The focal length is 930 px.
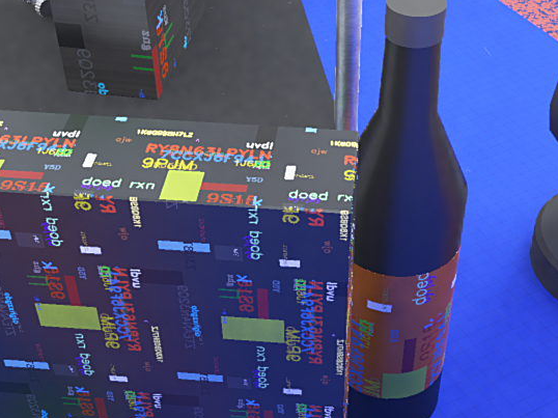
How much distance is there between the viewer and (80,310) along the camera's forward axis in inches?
16.76

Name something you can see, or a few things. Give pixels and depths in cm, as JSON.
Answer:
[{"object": "bolt", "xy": [38, 3], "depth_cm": 71.4}, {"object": "bottle", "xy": [405, 228], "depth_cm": 50.0}, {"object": "box", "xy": [129, 8], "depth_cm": 59.2}]

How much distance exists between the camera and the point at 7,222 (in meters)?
0.395

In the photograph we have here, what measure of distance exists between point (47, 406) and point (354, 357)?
196mm

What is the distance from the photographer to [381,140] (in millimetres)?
491

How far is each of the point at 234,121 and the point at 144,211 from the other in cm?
24.0

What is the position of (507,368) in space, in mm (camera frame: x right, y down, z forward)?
(165, 115, 661)

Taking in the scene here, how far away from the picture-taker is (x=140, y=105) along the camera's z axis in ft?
2.065

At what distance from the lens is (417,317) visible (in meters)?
0.547

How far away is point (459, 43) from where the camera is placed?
1010 mm

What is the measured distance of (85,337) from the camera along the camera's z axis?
43.8 centimetres

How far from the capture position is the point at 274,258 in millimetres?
390

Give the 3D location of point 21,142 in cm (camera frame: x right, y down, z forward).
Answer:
(-11.1, -2.9, 40.9)
